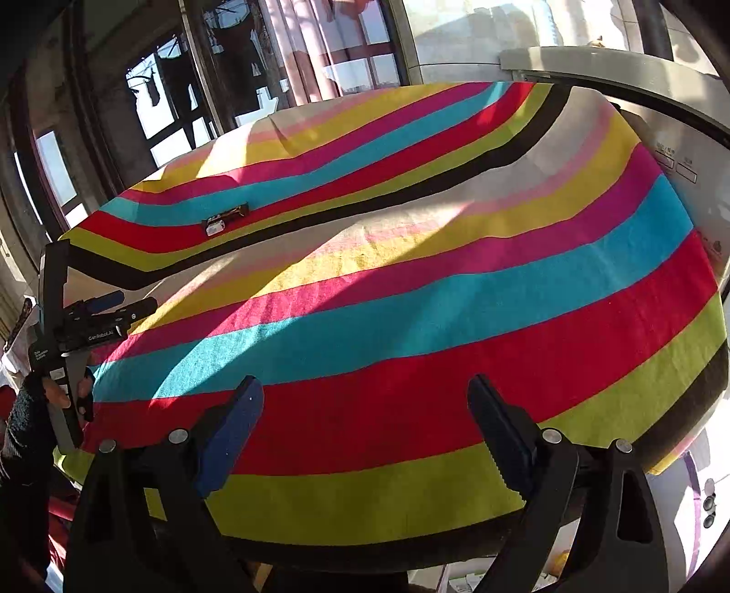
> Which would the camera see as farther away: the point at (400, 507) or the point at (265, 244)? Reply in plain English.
Comparing the point at (265, 244) and the point at (400, 507), the more distant object is the point at (265, 244).
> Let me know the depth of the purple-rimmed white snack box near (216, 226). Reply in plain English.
The distance between the lens and the purple-rimmed white snack box near (216, 226) is 44.5 centimeters.
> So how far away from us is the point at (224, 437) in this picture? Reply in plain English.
The point at (224, 437) sits 7.5 centimeters from the camera.
